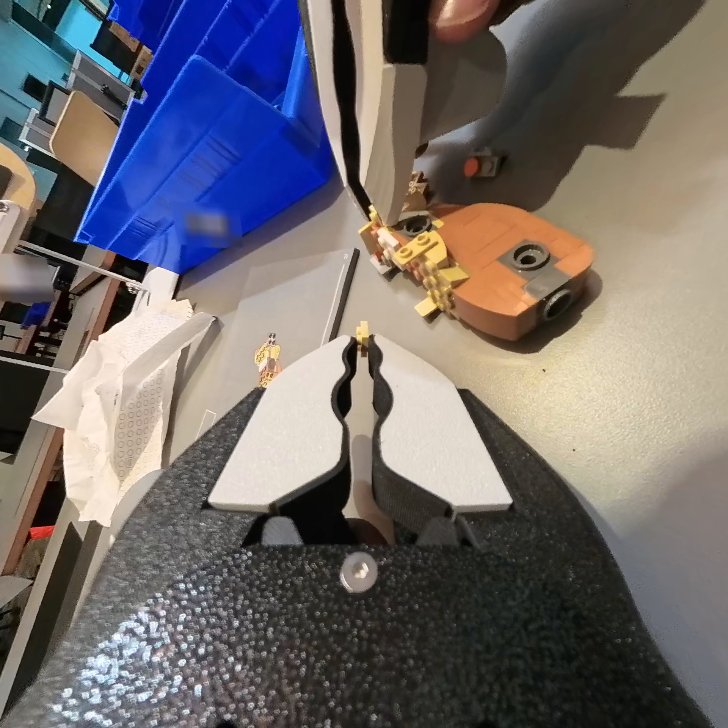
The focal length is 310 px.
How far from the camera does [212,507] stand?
0.062 metres

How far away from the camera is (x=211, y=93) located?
6.90 inches

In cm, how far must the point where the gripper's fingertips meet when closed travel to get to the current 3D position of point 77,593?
42.7

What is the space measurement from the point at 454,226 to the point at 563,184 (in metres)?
0.048

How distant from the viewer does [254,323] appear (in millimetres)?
243

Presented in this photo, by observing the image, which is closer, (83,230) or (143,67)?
(83,230)

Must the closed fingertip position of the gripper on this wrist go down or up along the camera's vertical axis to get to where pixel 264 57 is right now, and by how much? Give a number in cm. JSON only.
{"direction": "up", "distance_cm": 31.1}

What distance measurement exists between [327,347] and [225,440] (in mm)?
51

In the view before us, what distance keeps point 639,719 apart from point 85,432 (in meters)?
0.385

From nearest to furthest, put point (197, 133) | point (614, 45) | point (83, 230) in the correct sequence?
1. point (614, 45)
2. point (197, 133)
3. point (83, 230)

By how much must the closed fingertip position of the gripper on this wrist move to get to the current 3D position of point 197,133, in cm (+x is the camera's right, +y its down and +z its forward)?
(-10.8, -14.1, 5.7)

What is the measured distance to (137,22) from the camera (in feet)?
1.431

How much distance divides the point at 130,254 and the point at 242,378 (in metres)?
0.248

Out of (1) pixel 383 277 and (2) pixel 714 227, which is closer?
(2) pixel 714 227

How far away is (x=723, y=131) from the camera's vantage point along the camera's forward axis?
0.327 ft

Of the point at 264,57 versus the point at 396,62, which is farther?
the point at 264,57

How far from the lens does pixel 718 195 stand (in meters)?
0.096

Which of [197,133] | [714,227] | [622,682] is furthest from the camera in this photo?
[197,133]

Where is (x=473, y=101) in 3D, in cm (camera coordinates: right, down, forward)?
(4.3, -10.3, 11.9)

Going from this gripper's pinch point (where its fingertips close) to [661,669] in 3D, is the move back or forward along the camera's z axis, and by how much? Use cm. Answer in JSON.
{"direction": "back", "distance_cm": 10.0}

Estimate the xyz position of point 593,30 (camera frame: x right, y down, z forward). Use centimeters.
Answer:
(10.4, -15.1, 13.8)

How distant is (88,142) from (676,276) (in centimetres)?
211.6

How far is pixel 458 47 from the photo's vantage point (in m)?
0.107

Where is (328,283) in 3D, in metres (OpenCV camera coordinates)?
(-0.023, -0.053, 0.199)

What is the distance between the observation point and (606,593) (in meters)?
0.050

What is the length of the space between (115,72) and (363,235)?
6.219 m

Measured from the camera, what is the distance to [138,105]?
37.9cm
